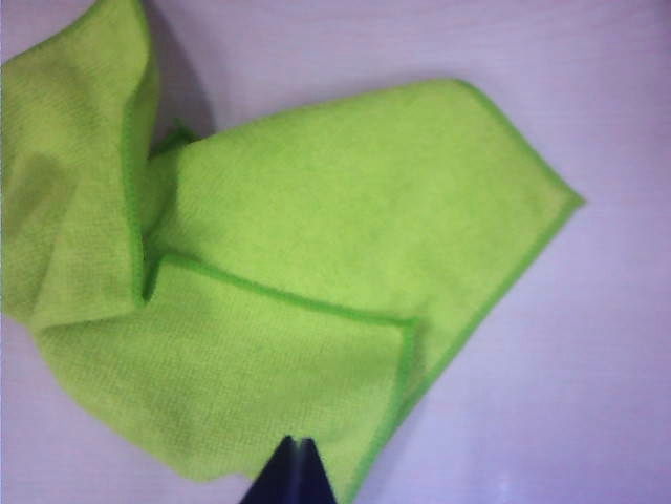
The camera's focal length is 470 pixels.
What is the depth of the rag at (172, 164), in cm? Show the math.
Physical span ≈ 23.4 cm
Edges: (26, 51), (441, 373)
Span in pixels = √((441 - 26)² + (373 - 51)²) = 525 px
Distance = focal length · physical span / span in pixels = 470 · 23.4 / 525 = 20.9 cm
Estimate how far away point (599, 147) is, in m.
0.229
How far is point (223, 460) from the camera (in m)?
0.195
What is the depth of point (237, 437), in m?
0.197
